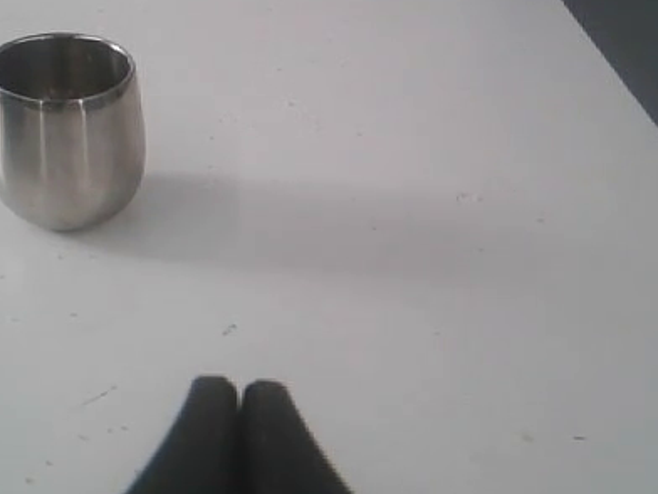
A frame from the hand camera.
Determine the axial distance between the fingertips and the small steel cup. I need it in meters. Approx. 0.244 m.
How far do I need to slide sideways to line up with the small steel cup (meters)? Around 0.071 m to the left.
